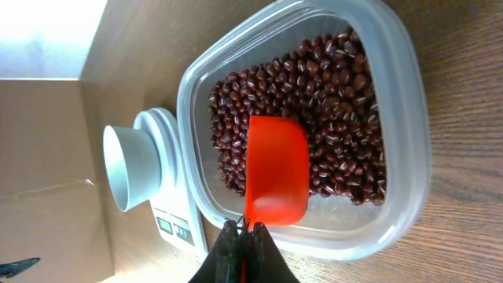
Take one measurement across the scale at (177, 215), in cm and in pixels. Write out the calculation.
True span ≈ 21.4 cm
Edges: (150, 110), (186, 250)
Apparent span = √((186 - 150)² + (250 - 110)²) = 145 px
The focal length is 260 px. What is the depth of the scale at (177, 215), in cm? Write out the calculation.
Distance = focal length × true span / apparent span = 260 × 21.4 / 145 = 38.4 cm
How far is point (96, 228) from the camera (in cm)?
103.2
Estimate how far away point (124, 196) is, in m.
0.377
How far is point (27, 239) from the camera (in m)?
0.903
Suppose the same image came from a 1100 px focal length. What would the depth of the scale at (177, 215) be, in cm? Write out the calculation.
Distance = focal length × true span / apparent span = 1100 × 21.4 / 145 = 162.3 cm
